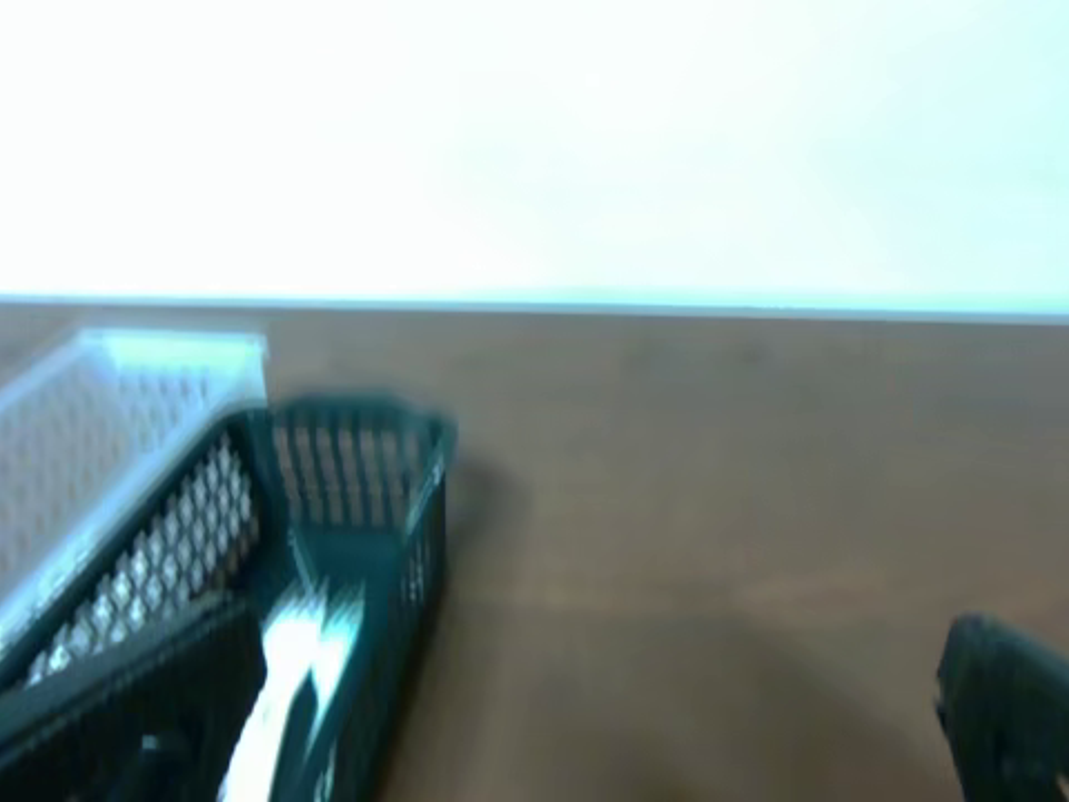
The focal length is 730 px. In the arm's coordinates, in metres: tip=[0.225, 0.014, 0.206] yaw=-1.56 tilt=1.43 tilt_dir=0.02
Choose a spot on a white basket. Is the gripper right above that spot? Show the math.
White basket: pixel (18, 486)
Where the gripper would land: below the picture
Gap right in the picture ≈ -0.317 m
Gap up in the picture ≈ 0.228 m
Picture right, in the arm's axes = (cos(yaw), sin(yaw)) = (cos(-1.56), sin(-1.56)) = (0.011, -1.000)
Picture up, in the arm's axes = (-sin(yaw), cos(yaw)) = (1.000, 0.011)
Move = gap right * picture right + gap up * picture up = -0.317 * (0.011, -1.000) + 0.228 * (1.000, 0.011) = (0.225, 0.320) m
New position = tip + move = (0.225, 0.014) + (0.225, 0.320) = (0.450, 0.334) m
Length of the move = sqrt(0.225^2 + 0.320^2) = 0.391 m
Lined up (within 0.02 m)? 0.391 >= 0.02, so no
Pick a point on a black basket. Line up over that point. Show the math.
Black basket: pixel (297, 497)
Where the gripper would land: below the picture
Gap right in the picture ≈ -0.178 m
Gap up in the picture ≈ 0.244 m
Picture right, in the arm's axes = (cos(yaw), sin(yaw)) = (cos(-1.56), sin(-1.56)) = (0.011, -1.000)
Picture up, in the arm's axes = (-sin(yaw), cos(yaw)) = (1.000, 0.011)
Move = gap right * picture right + gap up * picture up = -0.178 * (0.011, -1.000) + 0.244 * (1.000, 0.011) = (0.242, 0.181) m
New position = tip + move = (0.225, 0.014) + (0.242, 0.181) = (0.467, 0.195) m
Length of the move = sqrt(0.242^2 + 0.181^2) = 0.302 m
Lined up already (within 0.02 m)? 0.302 >= 0.02, so no
